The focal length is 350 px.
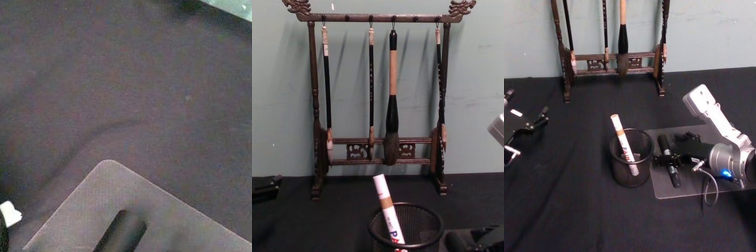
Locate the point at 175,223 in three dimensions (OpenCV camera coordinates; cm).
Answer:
(3.0, 6.0, 21.4)

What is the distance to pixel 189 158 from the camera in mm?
248

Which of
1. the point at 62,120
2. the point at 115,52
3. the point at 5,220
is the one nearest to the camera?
the point at 5,220

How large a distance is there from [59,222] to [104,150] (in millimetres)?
63

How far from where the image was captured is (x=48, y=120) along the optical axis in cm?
25.6

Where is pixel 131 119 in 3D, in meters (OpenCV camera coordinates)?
(0.004, -0.005, 0.265)

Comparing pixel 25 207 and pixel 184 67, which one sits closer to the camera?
pixel 25 207

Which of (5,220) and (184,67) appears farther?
(184,67)

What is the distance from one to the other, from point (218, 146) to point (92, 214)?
0.348ft

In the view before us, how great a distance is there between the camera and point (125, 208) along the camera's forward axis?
21.6 cm

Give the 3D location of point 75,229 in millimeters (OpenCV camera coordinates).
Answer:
(-30, 62, 203)

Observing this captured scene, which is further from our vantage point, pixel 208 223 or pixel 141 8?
pixel 141 8

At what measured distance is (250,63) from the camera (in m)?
0.32

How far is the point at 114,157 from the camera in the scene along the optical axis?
0.24 metres

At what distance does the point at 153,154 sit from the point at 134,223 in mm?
65

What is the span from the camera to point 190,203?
0.737 ft

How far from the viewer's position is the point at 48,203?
21.2cm

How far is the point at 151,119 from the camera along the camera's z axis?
0.27 m

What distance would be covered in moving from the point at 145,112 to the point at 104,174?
66 millimetres

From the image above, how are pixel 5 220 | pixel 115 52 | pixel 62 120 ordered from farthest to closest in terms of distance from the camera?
pixel 115 52, pixel 62 120, pixel 5 220

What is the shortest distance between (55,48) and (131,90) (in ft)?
0.27

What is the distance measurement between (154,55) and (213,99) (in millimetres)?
67

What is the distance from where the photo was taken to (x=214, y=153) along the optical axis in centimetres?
25.3
